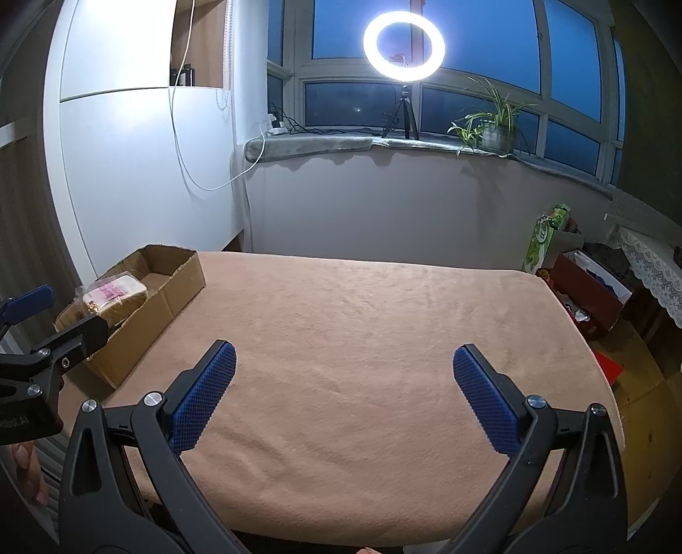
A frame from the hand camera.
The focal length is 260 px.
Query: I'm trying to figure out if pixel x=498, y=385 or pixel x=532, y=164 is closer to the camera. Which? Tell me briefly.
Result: Between pixel x=498, y=385 and pixel x=532, y=164, the one that comes first in depth is pixel x=498, y=385.
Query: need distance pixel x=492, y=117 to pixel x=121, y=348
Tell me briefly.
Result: The estimated distance from pixel x=121, y=348 to pixel x=492, y=117 is 102.0 cm.
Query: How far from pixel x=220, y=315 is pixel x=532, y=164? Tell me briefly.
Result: The actual distance between pixel x=532, y=164 and pixel x=220, y=315 is close to 97.7 cm.
